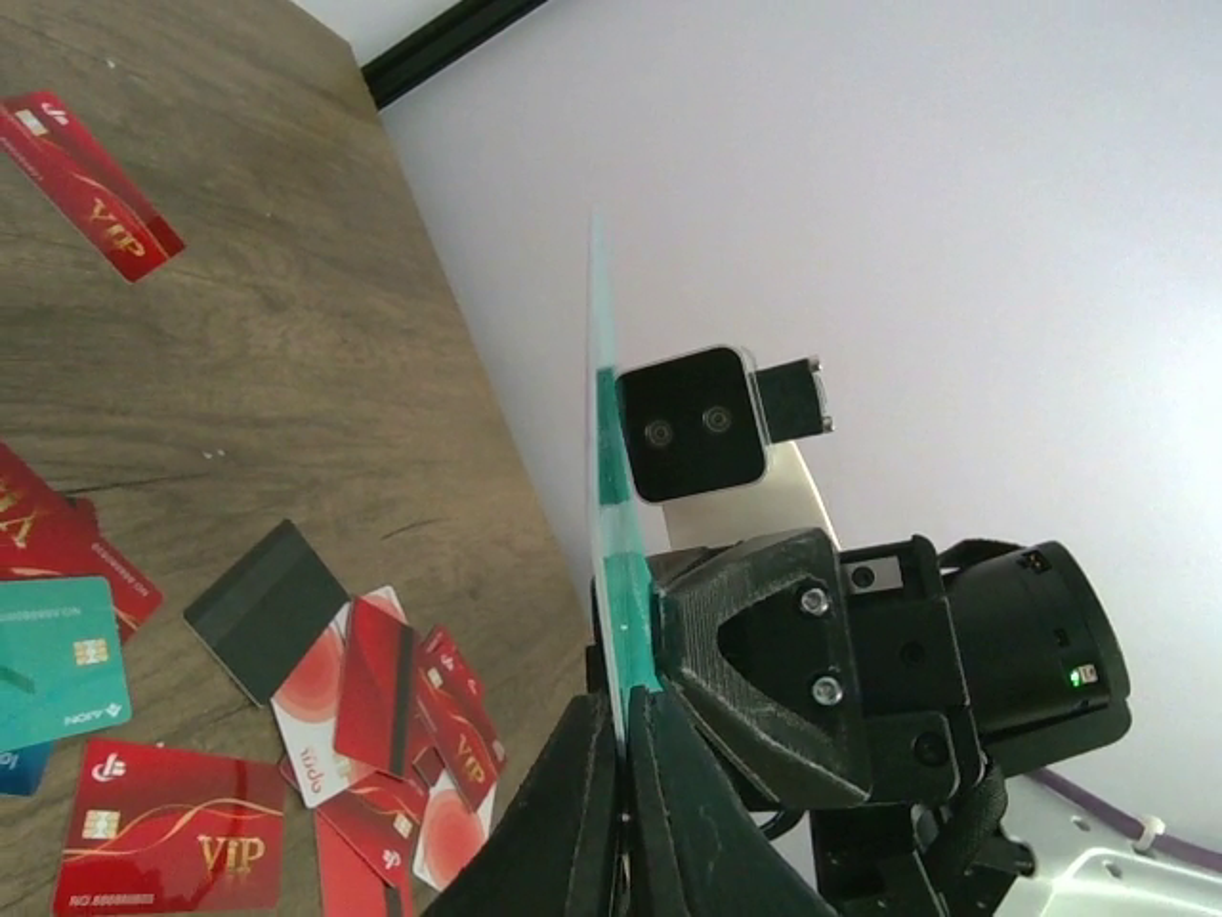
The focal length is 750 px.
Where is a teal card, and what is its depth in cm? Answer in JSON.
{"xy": [62, 660], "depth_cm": 25.2}
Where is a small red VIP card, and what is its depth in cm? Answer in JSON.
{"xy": [176, 831], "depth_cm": 26.7}
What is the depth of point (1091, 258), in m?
0.583
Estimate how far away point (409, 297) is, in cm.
60.4
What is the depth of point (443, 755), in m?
0.416
